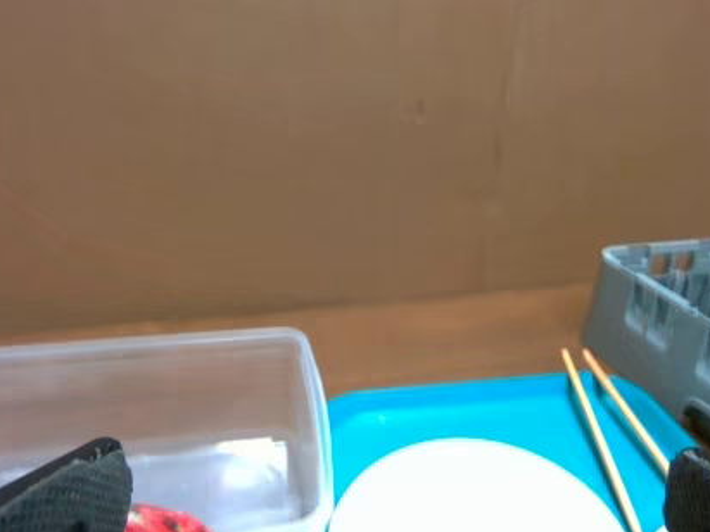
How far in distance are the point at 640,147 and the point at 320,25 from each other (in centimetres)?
41.8

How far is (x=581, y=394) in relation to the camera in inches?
18.77

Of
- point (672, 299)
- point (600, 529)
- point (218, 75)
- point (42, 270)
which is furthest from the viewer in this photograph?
point (42, 270)

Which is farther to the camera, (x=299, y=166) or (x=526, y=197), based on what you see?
(x=526, y=197)

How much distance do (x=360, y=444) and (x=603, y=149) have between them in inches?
18.51

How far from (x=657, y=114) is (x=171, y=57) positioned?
1.830ft

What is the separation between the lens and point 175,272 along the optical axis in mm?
632

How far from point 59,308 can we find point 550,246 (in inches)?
22.75

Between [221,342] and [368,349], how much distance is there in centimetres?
21.8

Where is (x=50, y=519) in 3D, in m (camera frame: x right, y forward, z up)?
(-0.040, 0.078, -0.034)

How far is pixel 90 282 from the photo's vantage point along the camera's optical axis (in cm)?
62.0

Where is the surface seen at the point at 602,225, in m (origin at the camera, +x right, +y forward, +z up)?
(0.323, 0.709, 0.053)

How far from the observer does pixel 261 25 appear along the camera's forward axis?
21.57 inches

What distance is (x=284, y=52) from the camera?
0.561 metres

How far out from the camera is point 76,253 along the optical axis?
0.605 metres

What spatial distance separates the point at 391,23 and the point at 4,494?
1.869ft

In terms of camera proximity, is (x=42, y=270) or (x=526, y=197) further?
(x=526, y=197)

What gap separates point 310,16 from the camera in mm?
551

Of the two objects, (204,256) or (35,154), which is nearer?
(35,154)

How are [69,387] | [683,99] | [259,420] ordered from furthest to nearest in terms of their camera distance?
1. [683,99]
2. [259,420]
3. [69,387]

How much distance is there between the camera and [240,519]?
380 millimetres

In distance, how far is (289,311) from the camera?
2.188 ft

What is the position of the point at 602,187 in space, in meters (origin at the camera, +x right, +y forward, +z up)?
(0.313, 0.688, 0.100)
